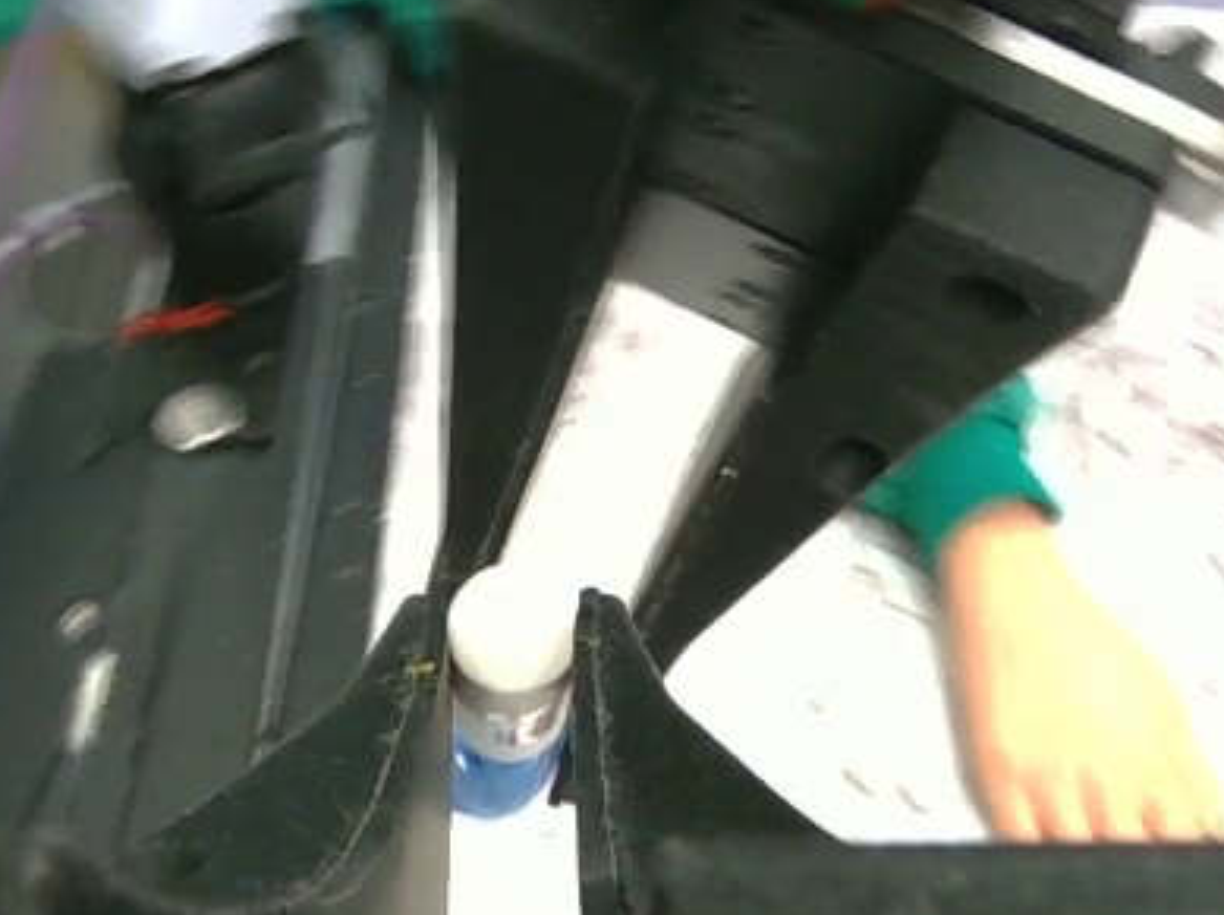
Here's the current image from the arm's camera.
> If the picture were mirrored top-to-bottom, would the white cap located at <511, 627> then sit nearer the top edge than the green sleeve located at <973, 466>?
yes
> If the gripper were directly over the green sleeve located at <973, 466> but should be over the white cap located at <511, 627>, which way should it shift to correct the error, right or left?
left
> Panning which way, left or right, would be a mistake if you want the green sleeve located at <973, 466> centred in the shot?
left
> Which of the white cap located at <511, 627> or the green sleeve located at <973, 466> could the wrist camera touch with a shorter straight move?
the white cap
